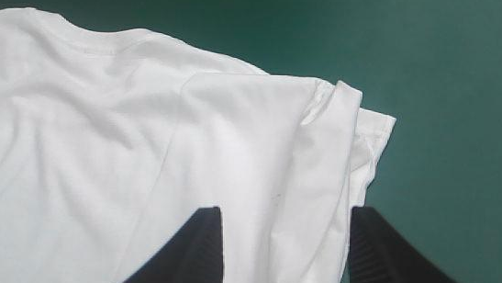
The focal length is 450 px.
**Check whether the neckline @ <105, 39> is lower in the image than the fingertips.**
no

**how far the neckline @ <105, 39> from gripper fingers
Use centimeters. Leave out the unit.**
41.7

